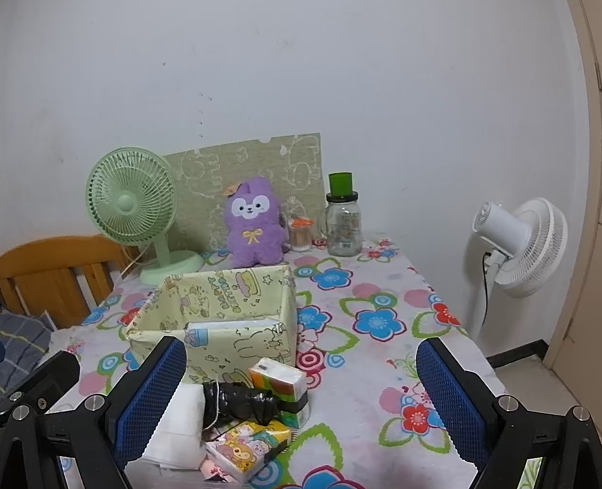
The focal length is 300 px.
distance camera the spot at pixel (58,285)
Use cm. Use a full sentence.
Along the camera's viewing axis, the spot at pixel (58,285) is 79.5 cm out.
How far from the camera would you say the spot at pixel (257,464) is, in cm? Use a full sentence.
The estimated depth of the spot at pixel (257,464) from the camera is 21.3 cm.
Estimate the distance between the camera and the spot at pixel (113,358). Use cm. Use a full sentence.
The depth at the spot at pixel (113,358) is 39.4 cm.
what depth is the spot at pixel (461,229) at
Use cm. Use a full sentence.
In this image, the depth of the spot at pixel (461,229) is roughly 82.4 cm.
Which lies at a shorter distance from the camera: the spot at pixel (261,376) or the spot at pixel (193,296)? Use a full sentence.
The nearer to the camera, of the spot at pixel (261,376) and the spot at pixel (193,296), is the spot at pixel (261,376).
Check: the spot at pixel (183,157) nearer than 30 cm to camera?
nope
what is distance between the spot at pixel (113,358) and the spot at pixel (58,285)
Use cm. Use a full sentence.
Taking depth into account, the spot at pixel (113,358) and the spot at pixel (58,285) are 69.1 cm apart.
